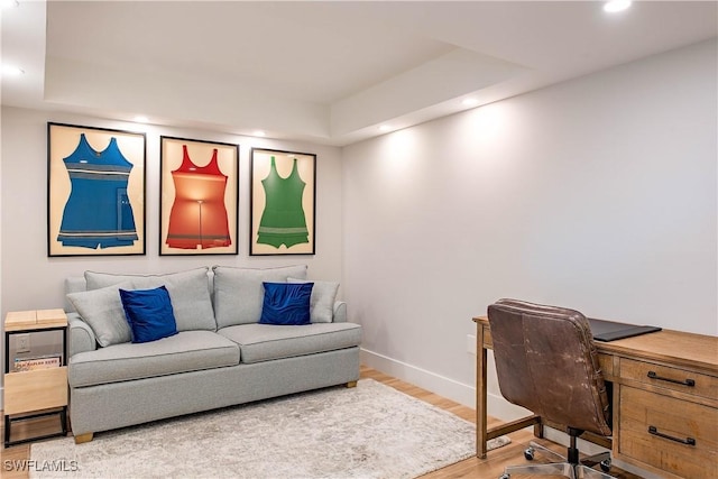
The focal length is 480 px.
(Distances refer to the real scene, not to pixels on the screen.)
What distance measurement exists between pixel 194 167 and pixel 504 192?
2709 millimetres

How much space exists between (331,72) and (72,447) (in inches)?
123

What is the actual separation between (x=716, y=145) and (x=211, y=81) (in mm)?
3593

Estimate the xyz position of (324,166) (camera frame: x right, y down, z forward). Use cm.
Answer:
(-37, -79, 512)

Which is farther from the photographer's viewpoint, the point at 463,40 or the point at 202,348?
the point at 202,348

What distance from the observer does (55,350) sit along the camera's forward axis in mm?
3654

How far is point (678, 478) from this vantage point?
1965 mm

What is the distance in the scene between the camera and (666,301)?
2.53m

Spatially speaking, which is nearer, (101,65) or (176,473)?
(176,473)

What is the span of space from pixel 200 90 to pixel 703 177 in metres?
3.62

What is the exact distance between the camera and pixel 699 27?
2262 millimetres

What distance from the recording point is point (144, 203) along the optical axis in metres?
4.07

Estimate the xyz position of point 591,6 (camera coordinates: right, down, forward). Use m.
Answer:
(1.02, -1.02, 2.07)

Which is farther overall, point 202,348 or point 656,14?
point 202,348

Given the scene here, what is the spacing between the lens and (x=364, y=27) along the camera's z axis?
2.93m

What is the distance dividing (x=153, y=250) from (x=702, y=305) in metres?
3.95

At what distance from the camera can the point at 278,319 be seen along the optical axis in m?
4.06

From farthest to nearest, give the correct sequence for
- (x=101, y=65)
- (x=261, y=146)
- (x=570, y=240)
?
(x=261, y=146), (x=101, y=65), (x=570, y=240)

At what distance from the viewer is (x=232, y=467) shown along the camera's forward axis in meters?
2.64

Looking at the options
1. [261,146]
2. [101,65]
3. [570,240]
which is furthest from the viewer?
[261,146]

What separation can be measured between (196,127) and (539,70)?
2897mm

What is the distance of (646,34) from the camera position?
2.34 meters

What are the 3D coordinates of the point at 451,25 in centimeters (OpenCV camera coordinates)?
(44, -103, 228)
